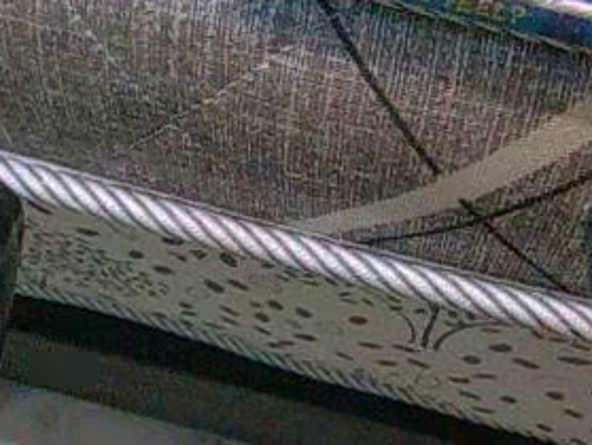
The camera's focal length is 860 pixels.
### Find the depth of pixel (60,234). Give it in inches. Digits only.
9.6

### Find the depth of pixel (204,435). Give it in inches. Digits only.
21.5

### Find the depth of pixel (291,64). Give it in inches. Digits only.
6.7

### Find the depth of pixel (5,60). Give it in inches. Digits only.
7.4

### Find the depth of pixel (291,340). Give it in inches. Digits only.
11.2

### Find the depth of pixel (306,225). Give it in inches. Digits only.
7.9

